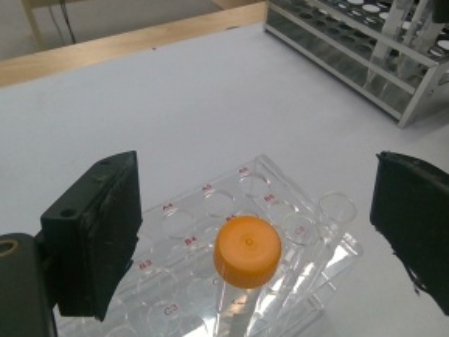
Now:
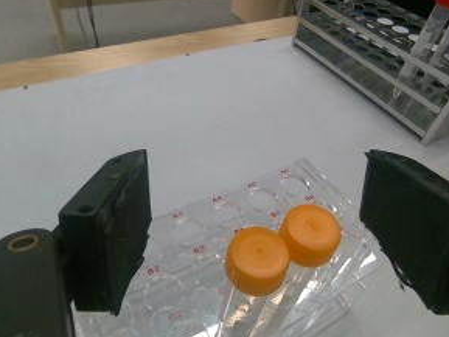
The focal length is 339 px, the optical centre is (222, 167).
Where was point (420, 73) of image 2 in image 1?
[393, 53]
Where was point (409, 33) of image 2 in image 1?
[380, 11]
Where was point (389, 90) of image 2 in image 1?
[363, 73]
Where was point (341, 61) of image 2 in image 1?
[314, 45]
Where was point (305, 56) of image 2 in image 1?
[277, 42]
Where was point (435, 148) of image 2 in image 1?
[413, 130]
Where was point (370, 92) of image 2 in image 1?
[344, 76]
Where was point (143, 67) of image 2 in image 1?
[107, 65]
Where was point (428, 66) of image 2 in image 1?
[399, 44]
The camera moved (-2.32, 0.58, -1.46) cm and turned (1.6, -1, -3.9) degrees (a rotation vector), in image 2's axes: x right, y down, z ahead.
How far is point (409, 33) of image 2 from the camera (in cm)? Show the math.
In image 1: (380, 11)
Lens distortion: small
Without the rotation = (380, 11) rotated by (-1.6, 1, 3.9) degrees = (395, 32)
Parallax in x = 395 − 409 = -14 px
Pixels from centre = 395 − 222 = 173 px
Depth = (focal length × move right − pixels from centre × move ahead) / parallax = (339 × (-2.32) − 173 × (-1.46)) / (-14) = (-786.48 − (-252.58)) / (-14) = -533.9 / (-14) = 38.1 cm
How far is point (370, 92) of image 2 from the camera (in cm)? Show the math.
In image 1: (344, 76)
Lens distortion: small
Without the rotation = (344, 76) rotated by (-1.6, 1, 3.9) degrees = (355, 94)
Parallax in x = 355 − 370 = -15 px
Pixels from centre = 355 − 222 = 133 px
Depth = (focal length × move right − pixels from centre × move ahead) / parallax = (339 × (-2.32) − 133 × (-1.46)) / (-15) = (-786.48 − (-194.18)) / (-15) = -592.3 / (-15) = 39.5 cm
